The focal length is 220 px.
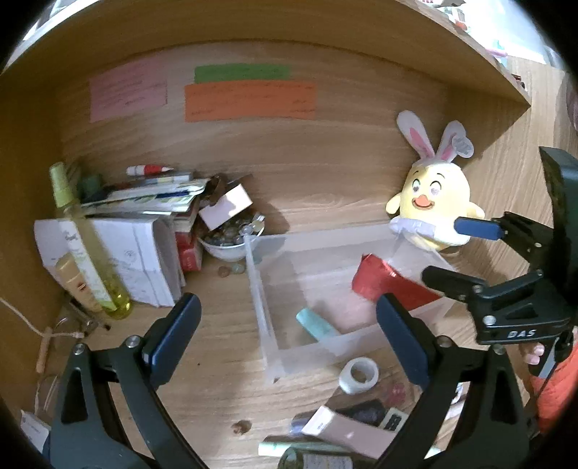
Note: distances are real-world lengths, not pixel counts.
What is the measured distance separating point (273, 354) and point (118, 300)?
23.1cm

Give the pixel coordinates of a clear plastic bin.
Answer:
(258, 285)

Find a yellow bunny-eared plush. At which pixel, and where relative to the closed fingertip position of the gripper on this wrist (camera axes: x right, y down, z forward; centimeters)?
(432,206), offset (25.4, -8.3, 20.3)

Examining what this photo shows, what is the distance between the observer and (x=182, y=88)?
10.03 inches

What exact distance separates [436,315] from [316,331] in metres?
0.163

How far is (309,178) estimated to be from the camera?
0.390 meters

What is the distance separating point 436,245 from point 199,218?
0.410 m

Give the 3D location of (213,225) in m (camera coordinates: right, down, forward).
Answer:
(-0.108, -0.011, 0.305)

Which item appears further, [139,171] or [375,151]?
[375,151]

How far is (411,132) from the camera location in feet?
1.158

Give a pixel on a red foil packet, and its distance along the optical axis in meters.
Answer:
(383,285), 0.269 meters

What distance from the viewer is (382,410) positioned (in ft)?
0.468

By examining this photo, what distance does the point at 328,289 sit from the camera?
31.1 cm

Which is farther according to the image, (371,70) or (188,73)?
(371,70)

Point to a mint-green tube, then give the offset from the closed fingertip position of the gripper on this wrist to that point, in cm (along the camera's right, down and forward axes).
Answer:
[316,325], offset (3.2, 7.1, 10.9)

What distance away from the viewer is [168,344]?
0.227 feet

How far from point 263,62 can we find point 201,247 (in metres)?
0.307

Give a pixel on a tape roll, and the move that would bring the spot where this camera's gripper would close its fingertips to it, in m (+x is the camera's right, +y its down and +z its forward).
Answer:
[359, 375], offset (0.079, 0.124, 0.070)

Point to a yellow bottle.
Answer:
[87, 253]

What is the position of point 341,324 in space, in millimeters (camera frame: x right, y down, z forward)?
(67, 117, 262)

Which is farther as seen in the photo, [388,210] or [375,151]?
[388,210]

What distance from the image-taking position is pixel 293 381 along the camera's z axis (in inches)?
7.75

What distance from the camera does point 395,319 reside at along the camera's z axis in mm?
86
